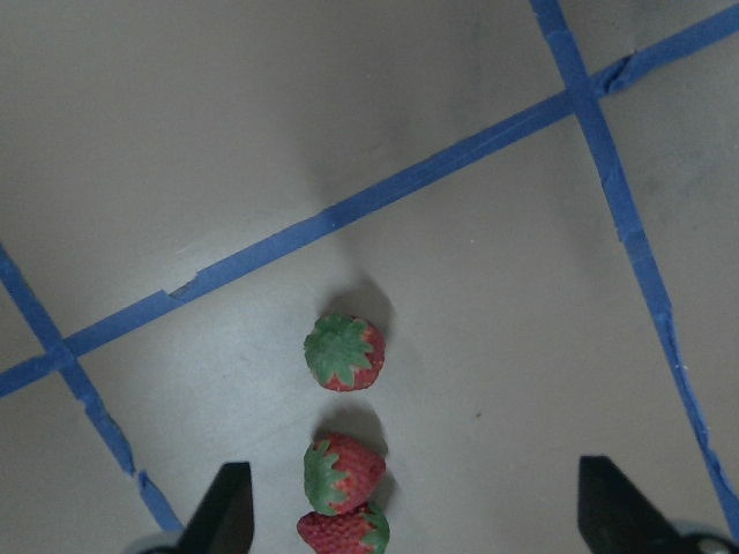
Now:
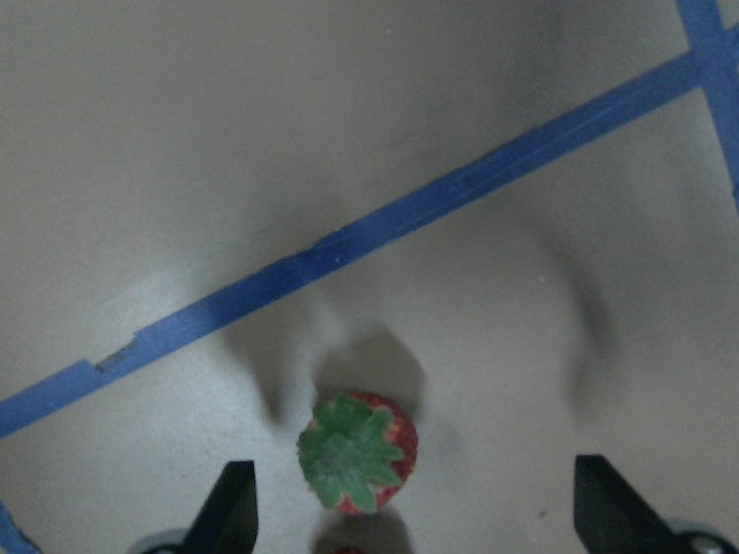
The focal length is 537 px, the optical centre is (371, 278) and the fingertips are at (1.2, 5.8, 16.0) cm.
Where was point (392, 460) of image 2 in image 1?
[365, 352]
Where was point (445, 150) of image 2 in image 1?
[404, 153]
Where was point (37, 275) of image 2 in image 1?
[135, 231]
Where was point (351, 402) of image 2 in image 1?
[339, 315]
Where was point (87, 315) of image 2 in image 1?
[166, 259]
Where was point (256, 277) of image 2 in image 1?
[280, 235]
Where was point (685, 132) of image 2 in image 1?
[565, 143]
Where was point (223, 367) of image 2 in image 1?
[256, 297]
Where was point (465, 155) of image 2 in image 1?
[418, 156]
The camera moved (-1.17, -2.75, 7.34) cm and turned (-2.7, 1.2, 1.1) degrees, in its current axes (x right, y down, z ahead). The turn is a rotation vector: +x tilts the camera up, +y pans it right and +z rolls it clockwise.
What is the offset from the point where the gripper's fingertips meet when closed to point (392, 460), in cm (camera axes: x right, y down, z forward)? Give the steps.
Match in image 1: (365, 352)
Lens distortion: small
With the camera's turn undone = (365, 352) rotated by (2.7, -1.2, -1.1) degrees = (355, 327)
Disparity in y = 327 − 460 = -133 px
Pixels from centre = 327 − 278 = 49 px
Depth = (focal length × move down − pixels from centre × move ahead) ÷ disparity = (537 × (-2.75) − 49 × 7.34) ÷ (-133) = (-1476.75 − 359.66) ÷ (-133) = -1836.41 ÷ (-133) = 13.8 cm
Right of the camera = (x − centre x) × depth ÷ focal length = (392 − 371) × 13.8 ÷ 537 = 0.5 cm
Down from the camera = (y − centre y) × depth ÷ focal length = (460 − 278) × 13.8 ÷ 537 = 4.7 cm
Offset = (right, down, depth) − fingertips = (0.5, 4.7, 13.8) − (1.2, 5.8, 16.0) = (-0.7, -1.1, -2.2) cm
Between the fingers? maybe
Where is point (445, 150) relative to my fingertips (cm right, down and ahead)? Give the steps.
Match in image 1: (404, 153)
Lens distortion: small
With the camera's turn undone = (404, 153) rotated by (2.7, -1.2, -1.1) degrees = (390, 126)
Disparity in x = 390 − 445 = -55 px
Pixels from centre = 390 − 371 = 19 px
Depth = (focal length × move right − pixels from centre × move ahead) ÷ disparity = (537 × (-1.17) − 19 × 7.34) ÷ (-55) = (-628.29 − 139.46) ÷ (-55) = -767.75 ÷ (-55) = 14.0 cm
Right of the camera = (x − centre x) × depth ÷ focal length = (445 − 371) × 14.0 ÷ 537 = 1.9 cm
Down from the camera = (y − centre y) × depth ÷ focal length = (150 − 278) × 14.0 ÷ 537 = -3.3 cm
Offset = (right, down, depth) − fingertips = (1.9, -3.3, 14.0) − (1.2, 5.8, 16.0) = (0.7, -9.1, -2.0) cm
Between the fingers? no
